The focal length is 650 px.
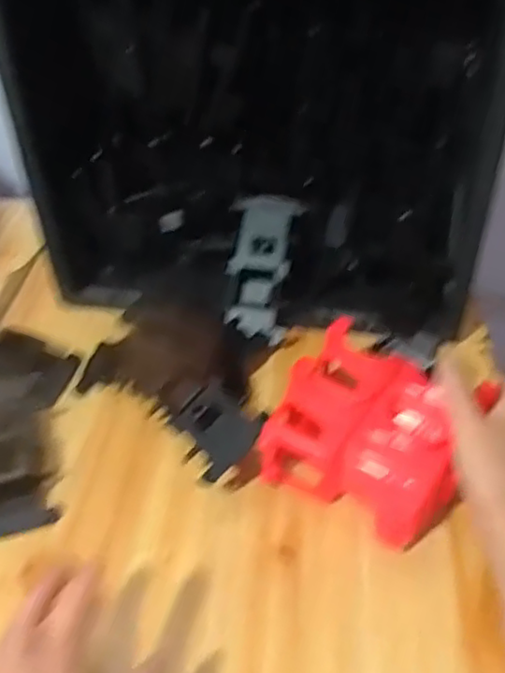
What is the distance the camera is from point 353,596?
47.5 cm

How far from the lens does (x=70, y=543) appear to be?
0.508m

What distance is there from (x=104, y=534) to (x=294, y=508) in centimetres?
15.0

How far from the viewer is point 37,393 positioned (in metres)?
0.604

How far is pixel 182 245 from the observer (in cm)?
69.2

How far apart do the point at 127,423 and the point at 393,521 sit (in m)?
0.250

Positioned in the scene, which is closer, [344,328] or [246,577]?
[246,577]

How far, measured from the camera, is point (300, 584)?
481 millimetres

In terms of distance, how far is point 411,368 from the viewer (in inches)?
21.08

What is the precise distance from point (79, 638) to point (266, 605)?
0.132 m

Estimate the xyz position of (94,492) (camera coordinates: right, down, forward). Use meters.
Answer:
(-0.129, 0.127, 0.542)

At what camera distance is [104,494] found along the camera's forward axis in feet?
1.770

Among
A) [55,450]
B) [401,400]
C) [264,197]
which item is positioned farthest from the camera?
[264,197]

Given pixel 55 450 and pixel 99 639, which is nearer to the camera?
pixel 99 639

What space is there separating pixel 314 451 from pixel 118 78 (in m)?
0.399

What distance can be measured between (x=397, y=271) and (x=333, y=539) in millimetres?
276

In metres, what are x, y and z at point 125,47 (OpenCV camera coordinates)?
(-0.121, -0.276, 0.606)

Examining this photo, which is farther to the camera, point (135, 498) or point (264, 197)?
point (264, 197)

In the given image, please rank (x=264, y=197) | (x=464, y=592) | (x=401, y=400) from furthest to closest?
(x=264, y=197) → (x=401, y=400) → (x=464, y=592)

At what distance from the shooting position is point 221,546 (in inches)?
19.73

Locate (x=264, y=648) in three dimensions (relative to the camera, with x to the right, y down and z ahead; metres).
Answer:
(0.008, 0.209, 0.447)

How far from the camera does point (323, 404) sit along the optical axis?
516mm

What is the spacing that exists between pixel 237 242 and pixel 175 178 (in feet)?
0.309
